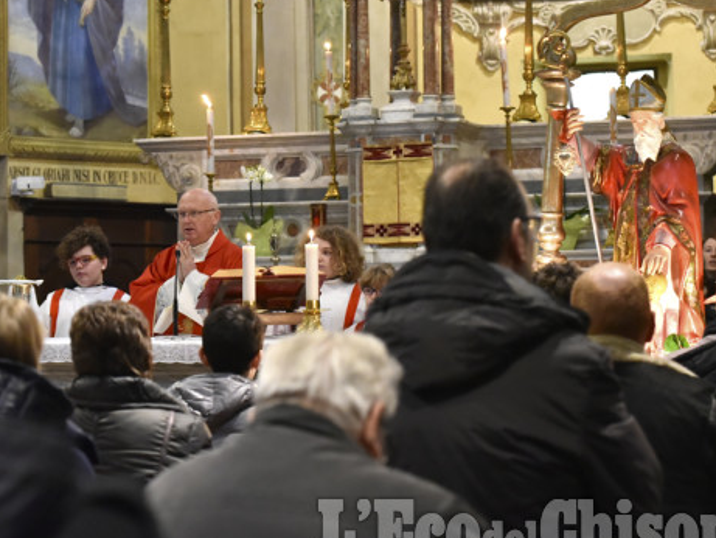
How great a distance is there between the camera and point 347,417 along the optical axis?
252 cm

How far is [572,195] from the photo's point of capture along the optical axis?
1006cm

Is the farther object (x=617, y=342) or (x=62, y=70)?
(x=62, y=70)

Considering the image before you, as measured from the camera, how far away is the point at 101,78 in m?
15.3

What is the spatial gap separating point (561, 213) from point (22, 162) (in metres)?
7.64

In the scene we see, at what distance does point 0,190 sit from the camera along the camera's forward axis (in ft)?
47.4

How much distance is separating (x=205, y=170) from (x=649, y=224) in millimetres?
3825

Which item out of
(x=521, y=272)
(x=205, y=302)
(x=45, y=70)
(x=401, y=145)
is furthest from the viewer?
(x=45, y=70)

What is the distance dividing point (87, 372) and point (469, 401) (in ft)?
4.69

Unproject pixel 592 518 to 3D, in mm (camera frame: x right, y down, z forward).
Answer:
(440, 468, 3098)

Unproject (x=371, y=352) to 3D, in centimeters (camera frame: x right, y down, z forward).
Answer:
(2, 13, 255)

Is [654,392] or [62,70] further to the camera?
[62,70]

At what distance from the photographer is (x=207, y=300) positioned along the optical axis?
6.82 meters

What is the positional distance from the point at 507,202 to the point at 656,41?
12.9m

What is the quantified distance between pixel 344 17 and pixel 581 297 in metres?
12.3

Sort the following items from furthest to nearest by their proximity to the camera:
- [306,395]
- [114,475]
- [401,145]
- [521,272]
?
1. [401,145]
2. [114,475]
3. [521,272]
4. [306,395]

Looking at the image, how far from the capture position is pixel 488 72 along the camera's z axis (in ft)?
52.5

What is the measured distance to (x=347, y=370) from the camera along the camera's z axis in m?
2.53

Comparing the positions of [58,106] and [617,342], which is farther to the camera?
[58,106]

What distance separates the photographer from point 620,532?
3.22m

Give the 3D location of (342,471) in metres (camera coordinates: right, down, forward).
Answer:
(-0.02, 0.30, 2.44)

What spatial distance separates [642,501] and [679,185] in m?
5.04

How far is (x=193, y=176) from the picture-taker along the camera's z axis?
11.0m
